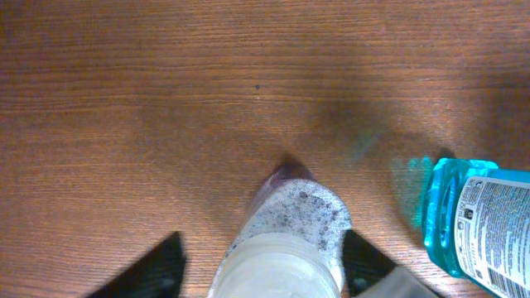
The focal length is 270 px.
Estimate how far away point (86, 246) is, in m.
0.220
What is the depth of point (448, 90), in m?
0.198
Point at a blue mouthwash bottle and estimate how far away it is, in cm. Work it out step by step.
Position in the image: (475, 214)
Edges: (475, 160), (475, 282)
Span in pixels = 282 - 160 = 122 px
Real span: about 7.1 cm
Depth = focal length * real span / span in pixels = 270 * 7.1 / 122 = 15.7 cm
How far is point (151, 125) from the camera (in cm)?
21.6
